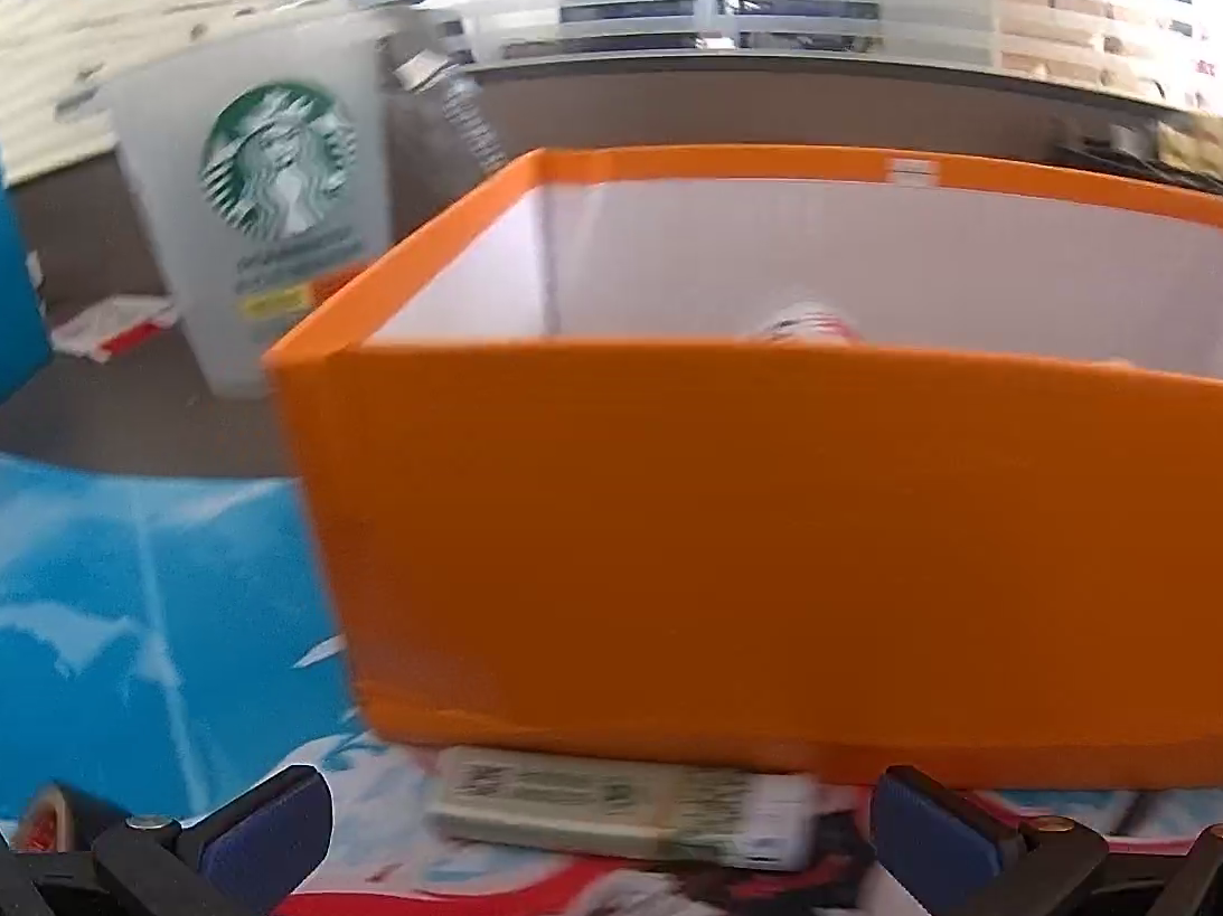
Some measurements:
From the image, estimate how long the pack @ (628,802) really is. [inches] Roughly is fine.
3 in
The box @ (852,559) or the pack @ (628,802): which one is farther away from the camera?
The pack
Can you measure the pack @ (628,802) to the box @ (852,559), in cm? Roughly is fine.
7 cm
